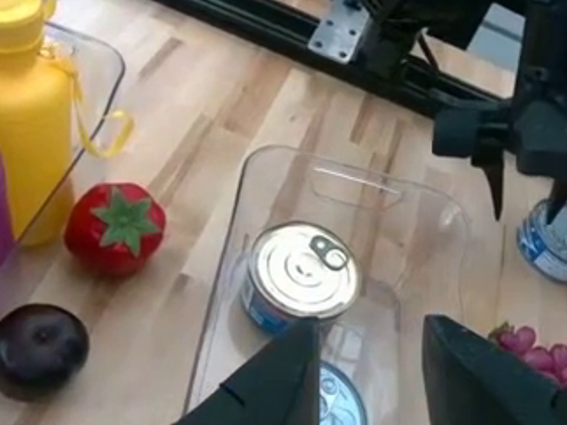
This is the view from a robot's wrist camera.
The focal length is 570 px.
1. Q: distance between the point at (487, 288) and the point at (162, 36)?
A. 30.6 inches B. 16.9 inches
B. 16.9 inches
2. Now find how far the point at (232, 122) is from the point at (409, 324).
A. 10.3 inches B. 5.1 inches C. 1.2 inches D. 2.5 inches
A. 10.3 inches
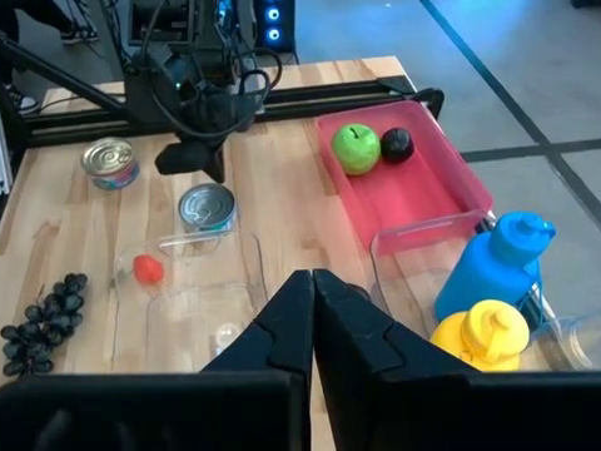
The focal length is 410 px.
3. Q: distance between the point at (549, 148) and the point at (99, 256)?
A. 85.8 inches B. 130.1 inches
A. 85.8 inches
4. Now find how far the point at (488, 31) is from the point at (317, 303).
A. 130.2 inches B. 86.6 inches C. 57.6 inches
A. 130.2 inches
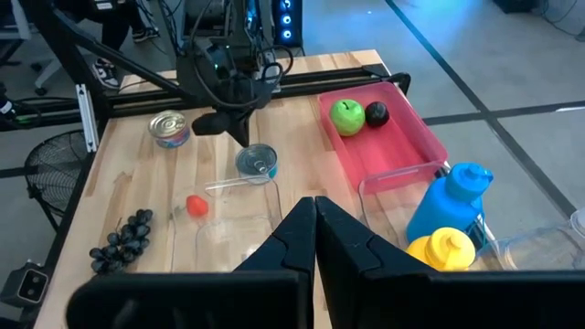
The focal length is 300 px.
5. Q: distance between the point at (246, 148) and the point at (507, 164)?
A. 32.2 inches B. 68.8 inches C. 15.0 inches D. 7.0 inches
B. 68.8 inches
6. Now find how far the point at (99, 124) is from the point at (372, 22).
A. 112.8 inches B. 26.3 inches C. 54.5 inches
A. 112.8 inches
